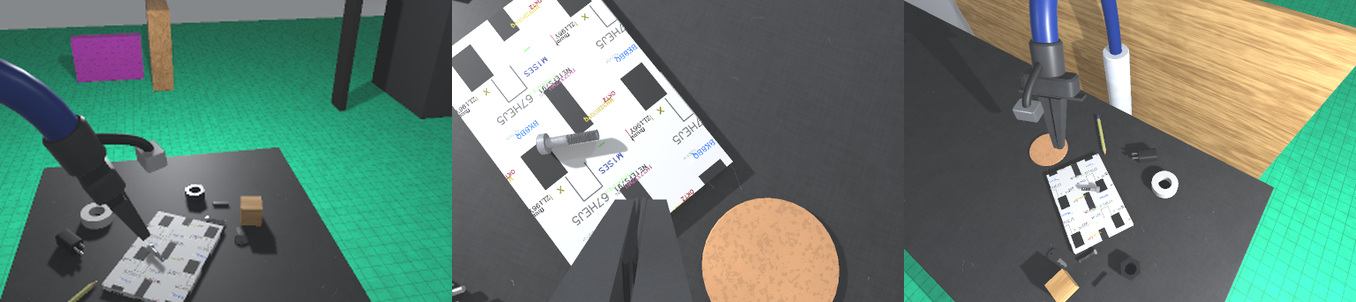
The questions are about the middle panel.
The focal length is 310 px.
How far do the arm's fingertips sit from the bolt @ 563,140?
=> approx. 12.8 cm
